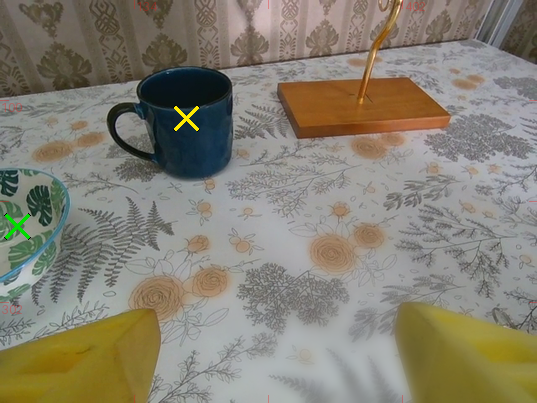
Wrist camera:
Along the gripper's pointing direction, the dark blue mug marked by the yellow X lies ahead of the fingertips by 8.5 inches.
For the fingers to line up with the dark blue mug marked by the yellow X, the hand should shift 3.0 inches left.
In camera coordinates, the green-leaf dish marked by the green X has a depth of 10.6 inches.
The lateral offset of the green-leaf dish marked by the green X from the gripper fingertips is 8.4 inches left.
